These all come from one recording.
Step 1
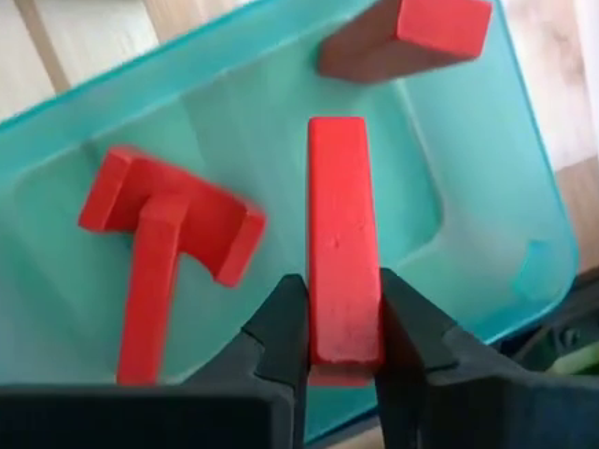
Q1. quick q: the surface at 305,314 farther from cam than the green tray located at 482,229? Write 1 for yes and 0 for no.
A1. 0

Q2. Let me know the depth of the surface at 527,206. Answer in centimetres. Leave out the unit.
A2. 16

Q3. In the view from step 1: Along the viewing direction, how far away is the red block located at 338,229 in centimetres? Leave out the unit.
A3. 10

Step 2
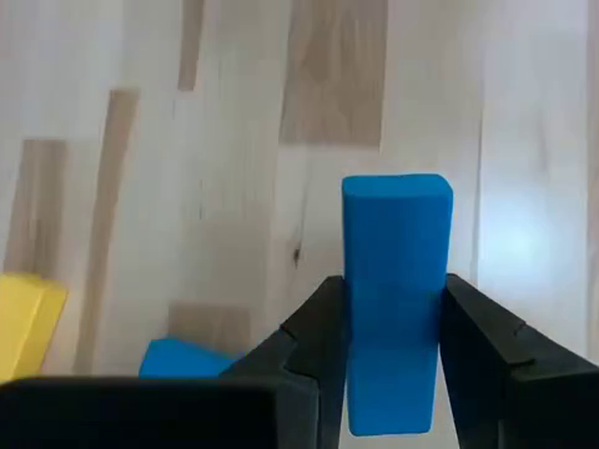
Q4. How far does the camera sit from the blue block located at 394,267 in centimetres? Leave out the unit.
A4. 9

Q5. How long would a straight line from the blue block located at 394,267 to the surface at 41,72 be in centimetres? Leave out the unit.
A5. 22

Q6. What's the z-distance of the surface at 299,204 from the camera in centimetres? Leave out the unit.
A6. 18

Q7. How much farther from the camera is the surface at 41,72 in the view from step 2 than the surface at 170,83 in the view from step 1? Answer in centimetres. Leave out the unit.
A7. 5

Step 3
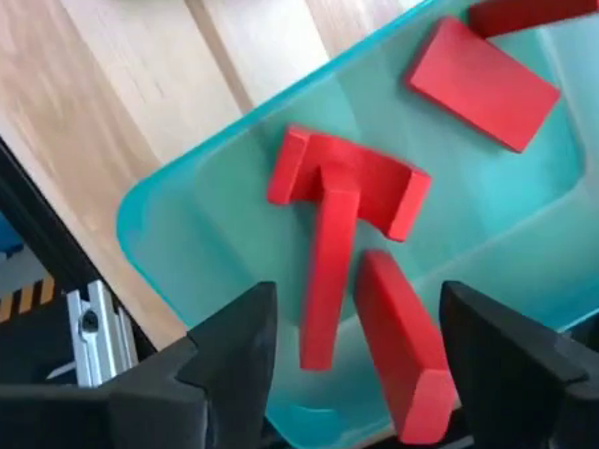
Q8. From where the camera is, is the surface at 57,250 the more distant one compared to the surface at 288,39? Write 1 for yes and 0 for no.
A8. 1

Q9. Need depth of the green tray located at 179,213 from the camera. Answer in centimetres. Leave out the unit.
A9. 20

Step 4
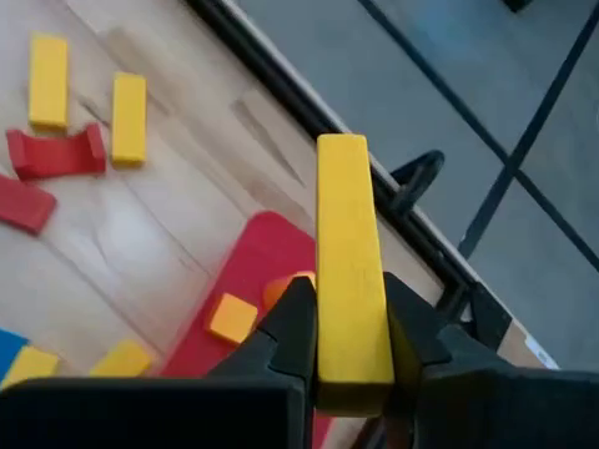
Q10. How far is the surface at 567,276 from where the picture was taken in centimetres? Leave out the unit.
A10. 192

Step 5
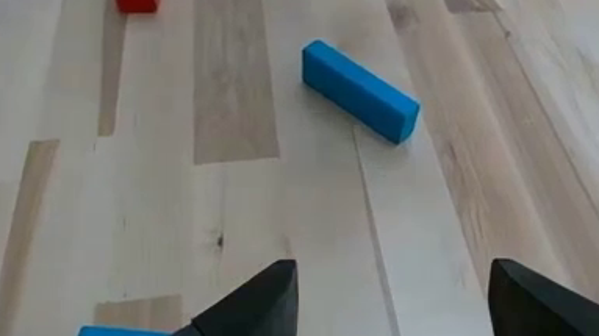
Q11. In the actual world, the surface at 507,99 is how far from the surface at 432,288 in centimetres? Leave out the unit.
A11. 14

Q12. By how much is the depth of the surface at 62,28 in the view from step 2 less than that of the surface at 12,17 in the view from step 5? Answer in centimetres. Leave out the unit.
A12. 13

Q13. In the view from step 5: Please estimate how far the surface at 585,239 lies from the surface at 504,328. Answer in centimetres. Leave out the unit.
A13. 19

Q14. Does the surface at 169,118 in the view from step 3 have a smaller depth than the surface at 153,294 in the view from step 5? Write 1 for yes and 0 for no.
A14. 1

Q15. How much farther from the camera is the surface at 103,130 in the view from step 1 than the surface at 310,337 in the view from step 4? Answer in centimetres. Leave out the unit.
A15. 10

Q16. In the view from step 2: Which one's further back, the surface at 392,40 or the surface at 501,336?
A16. surface at 392,40

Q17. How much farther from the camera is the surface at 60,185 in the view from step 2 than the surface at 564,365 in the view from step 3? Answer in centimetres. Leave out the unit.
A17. 15

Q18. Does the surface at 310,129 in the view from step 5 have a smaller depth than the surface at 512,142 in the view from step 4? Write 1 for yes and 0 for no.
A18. 1

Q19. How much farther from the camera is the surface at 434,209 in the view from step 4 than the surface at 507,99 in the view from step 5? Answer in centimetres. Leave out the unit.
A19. 136

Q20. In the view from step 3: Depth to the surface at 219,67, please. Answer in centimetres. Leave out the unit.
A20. 18

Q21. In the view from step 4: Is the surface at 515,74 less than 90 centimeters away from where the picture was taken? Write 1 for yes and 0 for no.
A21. 0

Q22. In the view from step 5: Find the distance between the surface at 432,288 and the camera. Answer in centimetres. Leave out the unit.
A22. 23

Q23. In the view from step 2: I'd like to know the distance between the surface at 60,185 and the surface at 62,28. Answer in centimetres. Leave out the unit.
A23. 8

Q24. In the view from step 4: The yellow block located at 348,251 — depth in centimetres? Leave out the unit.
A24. 9

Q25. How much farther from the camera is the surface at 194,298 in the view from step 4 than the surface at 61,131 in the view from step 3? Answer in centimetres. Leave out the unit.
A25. 15

